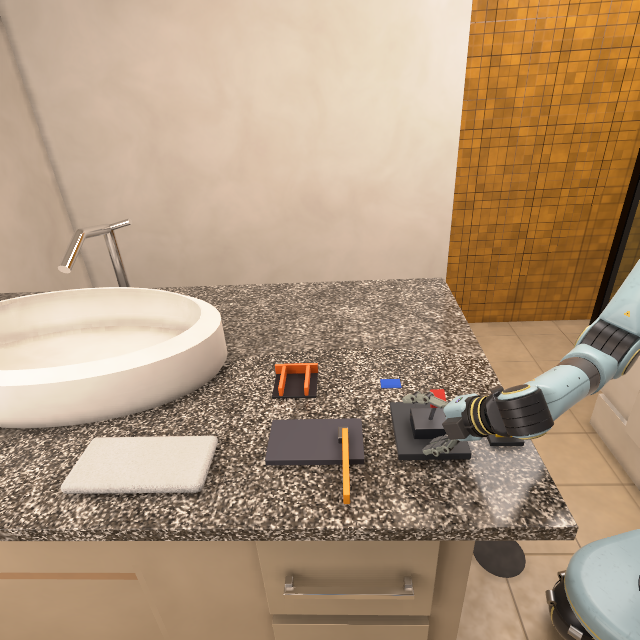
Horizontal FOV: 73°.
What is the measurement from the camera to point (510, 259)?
2.77 meters

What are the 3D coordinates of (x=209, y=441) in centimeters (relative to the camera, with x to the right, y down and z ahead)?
(-23.3, 25.6, 90.7)

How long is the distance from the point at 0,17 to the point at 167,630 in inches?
114.34

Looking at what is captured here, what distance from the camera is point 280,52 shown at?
2266 millimetres

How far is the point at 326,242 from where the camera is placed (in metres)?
2.76

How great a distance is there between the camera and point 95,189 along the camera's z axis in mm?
2648

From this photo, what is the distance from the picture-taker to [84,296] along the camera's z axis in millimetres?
1373

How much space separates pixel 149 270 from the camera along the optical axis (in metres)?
2.90

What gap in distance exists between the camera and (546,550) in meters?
1.56

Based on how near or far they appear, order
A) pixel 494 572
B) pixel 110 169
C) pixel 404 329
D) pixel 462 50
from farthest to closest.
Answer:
pixel 110 169, pixel 462 50, pixel 494 572, pixel 404 329

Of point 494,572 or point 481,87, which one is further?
point 481,87

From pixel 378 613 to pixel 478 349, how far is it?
693mm

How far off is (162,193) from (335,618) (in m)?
2.42

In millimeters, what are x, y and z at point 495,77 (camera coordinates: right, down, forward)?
(932, -1288, 2287)

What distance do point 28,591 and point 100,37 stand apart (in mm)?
2505

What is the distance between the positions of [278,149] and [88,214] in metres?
1.29

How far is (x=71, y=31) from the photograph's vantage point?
88.67 inches

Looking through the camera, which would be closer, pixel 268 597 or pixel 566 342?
pixel 268 597

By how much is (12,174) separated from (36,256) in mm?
441

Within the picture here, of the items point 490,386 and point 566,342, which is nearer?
point 490,386

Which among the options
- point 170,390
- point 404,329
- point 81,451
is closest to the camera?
point 81,451

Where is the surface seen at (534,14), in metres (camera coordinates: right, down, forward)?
(1.071, -1.525, 2.150)

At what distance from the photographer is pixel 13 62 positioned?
230.9cm
